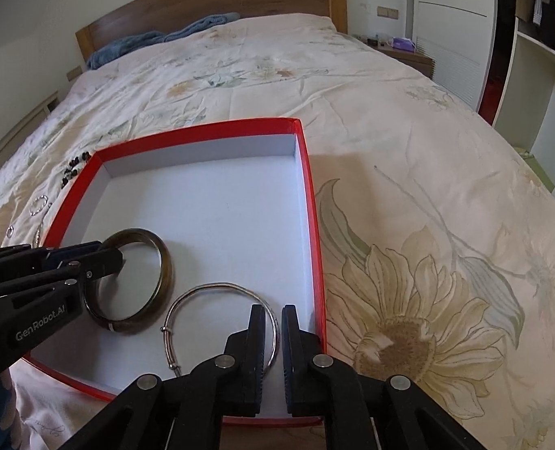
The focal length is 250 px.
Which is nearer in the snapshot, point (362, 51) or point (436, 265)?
point (436, 265)

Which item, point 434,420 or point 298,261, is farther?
point 298,261

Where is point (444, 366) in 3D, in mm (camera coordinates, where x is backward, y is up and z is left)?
(-97, -73, -91)

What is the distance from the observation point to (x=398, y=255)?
0.146m

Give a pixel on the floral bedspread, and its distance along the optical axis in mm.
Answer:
[429, 215], 159 mm

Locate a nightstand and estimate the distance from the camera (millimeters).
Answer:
(405, 53), 1117 millimeters

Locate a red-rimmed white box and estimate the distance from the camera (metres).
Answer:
(313,215), 0.132 metres

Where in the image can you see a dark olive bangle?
[163, 264]

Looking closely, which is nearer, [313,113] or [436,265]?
[436,265]

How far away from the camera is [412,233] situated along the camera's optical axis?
0.505 ft

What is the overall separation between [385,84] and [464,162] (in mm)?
210

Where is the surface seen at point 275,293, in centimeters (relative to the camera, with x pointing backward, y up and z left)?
(-14.5, -4.1, 0.1)

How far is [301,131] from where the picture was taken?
18.2cm

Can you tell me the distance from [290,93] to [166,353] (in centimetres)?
31.8

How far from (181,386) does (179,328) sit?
0.079 meters

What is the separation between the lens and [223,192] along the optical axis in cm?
19.8

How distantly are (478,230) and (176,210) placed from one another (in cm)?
23.6

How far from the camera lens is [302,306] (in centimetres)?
13.8

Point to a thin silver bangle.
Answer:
(222, 287)

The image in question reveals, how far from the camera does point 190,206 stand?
0.631 feet

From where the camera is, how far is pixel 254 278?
0.152 meters

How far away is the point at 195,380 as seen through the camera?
0.059m
